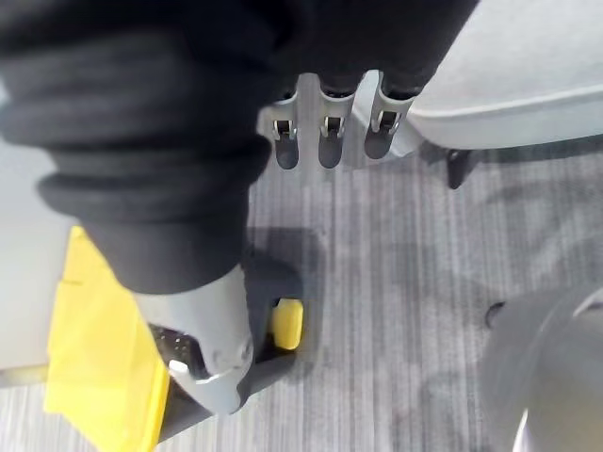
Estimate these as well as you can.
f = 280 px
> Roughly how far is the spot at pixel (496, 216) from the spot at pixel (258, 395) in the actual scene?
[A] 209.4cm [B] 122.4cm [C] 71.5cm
[C]
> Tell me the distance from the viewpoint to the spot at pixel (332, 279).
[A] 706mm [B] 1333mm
[A]
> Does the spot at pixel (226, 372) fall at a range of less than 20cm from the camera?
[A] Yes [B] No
[A]
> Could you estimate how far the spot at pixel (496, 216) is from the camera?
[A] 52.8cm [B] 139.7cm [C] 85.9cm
[A]
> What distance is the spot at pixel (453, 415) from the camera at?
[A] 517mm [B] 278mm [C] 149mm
[A]
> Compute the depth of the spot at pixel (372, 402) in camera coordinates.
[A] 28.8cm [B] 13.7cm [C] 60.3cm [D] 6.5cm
[C]
